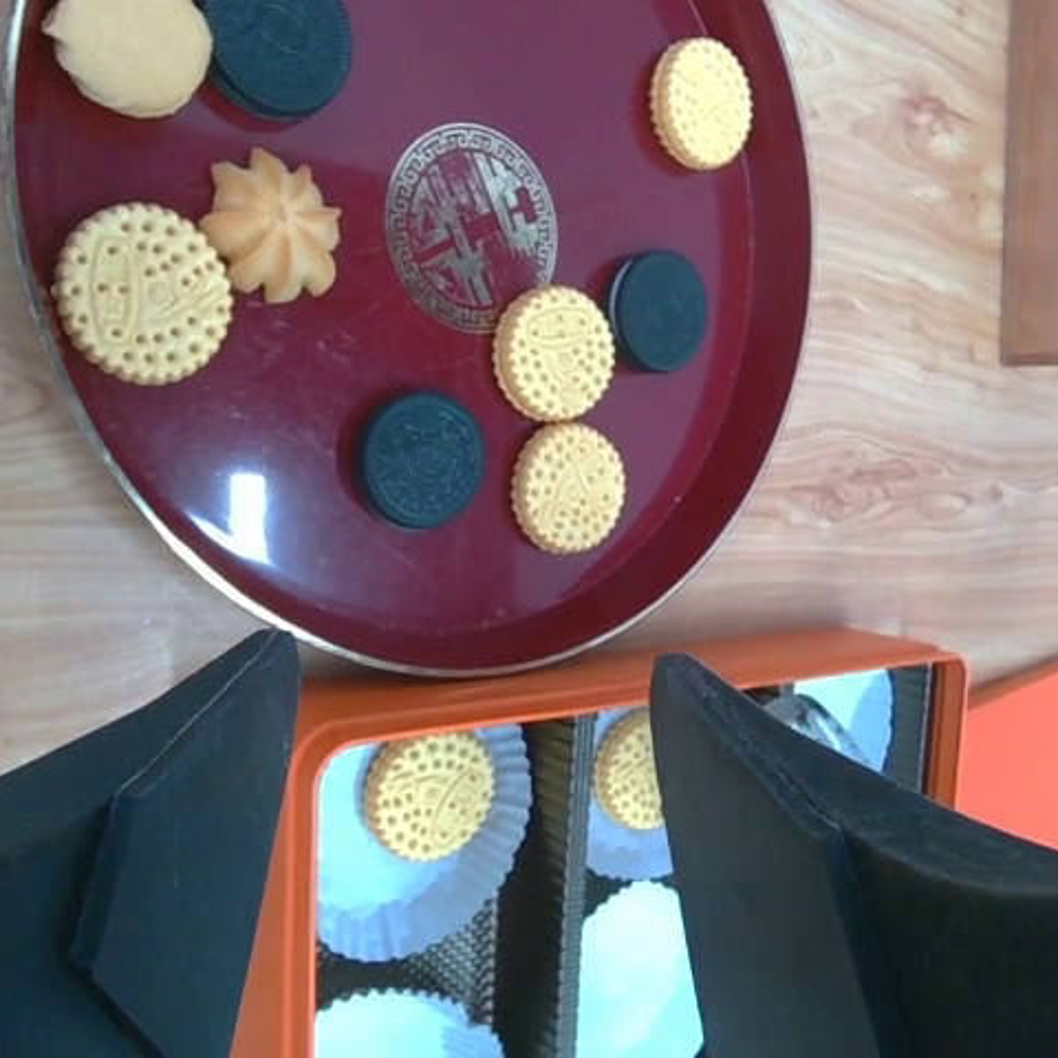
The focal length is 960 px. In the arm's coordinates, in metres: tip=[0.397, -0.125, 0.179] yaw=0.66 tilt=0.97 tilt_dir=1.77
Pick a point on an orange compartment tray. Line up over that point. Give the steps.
Orange compartment tray: pixel (369, 706)
Where the gripper would land: (176, 572)
Error right in the picture ≈ 0.048 m
Error up in the picture ≈ -0.038 m
Picture right, in the arm's axes = (cos(yaw), sin(yaw)) = (cos(0.66), sin(0.66)) = (0.790, 0.613)
Picture up, in the arm's axes = (-sin(yaw), cos(yaw)) = (-0.613, 0.790)
Move = error right × picture right + error up × picture up = 0.048 × (0.790, 0.613) + (-0.038) × (-0.613, 0.790) = (0.061, -0.001) m
Target = tip + move = (0.397, -0.125) + (0.061, -0.001) = (0.458, -0.126) m
Distance to move = √(0.061² + (-0.001)²) = 0.061 m
Lined up before the move (within 0.02 m)? 0.061 ≥ 0.02, so no
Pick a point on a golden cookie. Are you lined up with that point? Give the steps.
Golden cookie: pixel (142, 285)
Where the gripper would land: (176, 572)
Error right in the picture ≈ -0.016 m
Error up in the picture ≈ 0.081 m
Picture right, in the arm's axes = (cos(yaw), sin(yaw)) = (cos(0.66), sin(0.66)) = (0.790, 0.613)
Picture up, in the arm's axes = (-sin(yaw), cos(yaw)) = (-0.613, 0.790)
Move = error right × picture right + error up × picture up = -0.016 × (0.790, 0.613) + 0.081 × (-0.613, 0.790) = (-0.062, 0.054) m
Target = tip + move = (0.397, -0.125) + (-0.062, 0.054) = (0.335, -0.071) m
Distance to move = √((-0.062)² + 0.054²) = 0.082 m
Lined up (within 0.02 m)? 0.082 ≥ 0.02, so no
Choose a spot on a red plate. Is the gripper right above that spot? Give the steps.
Red plate: pixel (499, 82)
Where the gripper would land: (176, 572)
Error right in the picture ≈ 0.105 m
Error up in the picture ≈ 0.168 m
Picture right, in the arm's axes = (cos(yaw), sin(yaw)) = (cos(0.66), sin(0.66)) = (0.790, 0.613)
Picture up, in the arm's axes = (-sin(yaw), cos(yaw)) = (-0.613, 0.790)
Move = error right × picture right + error up × picture up = 0.105 × (0.790, 0.613) + 0.168 × (-0.613, 0.790) = (-0.020, 0.197) m
Target = tip + move = (0.397, -0.125) + (-0.020, 0.197) = (0.377, 0.072) m
Distance to move = √((-0.020)² + 0.197²) = 0.198 m
Lined up (within 0.02 m)? 0.198 ≥ 0.02, so no
